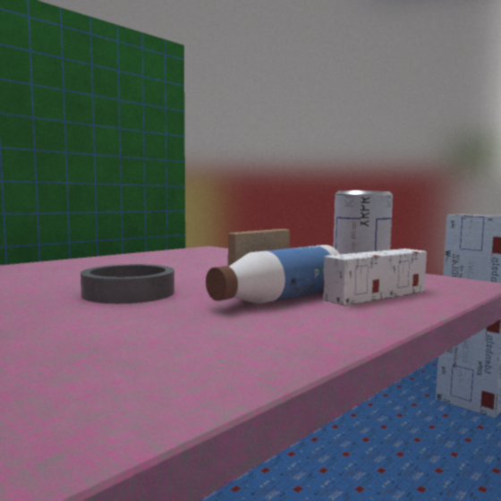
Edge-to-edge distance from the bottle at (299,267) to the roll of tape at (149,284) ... 5.9 cm
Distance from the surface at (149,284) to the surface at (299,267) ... 14.5 cm
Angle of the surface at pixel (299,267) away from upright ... 22°
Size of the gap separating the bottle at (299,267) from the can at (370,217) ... 8.6 cm
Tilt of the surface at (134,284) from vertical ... 0°
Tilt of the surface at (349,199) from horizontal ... 89°
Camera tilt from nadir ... 83°
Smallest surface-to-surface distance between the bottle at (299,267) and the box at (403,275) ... 0.9 cm
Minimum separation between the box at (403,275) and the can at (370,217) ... 6.1 cm
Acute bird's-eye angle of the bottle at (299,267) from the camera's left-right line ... 42°
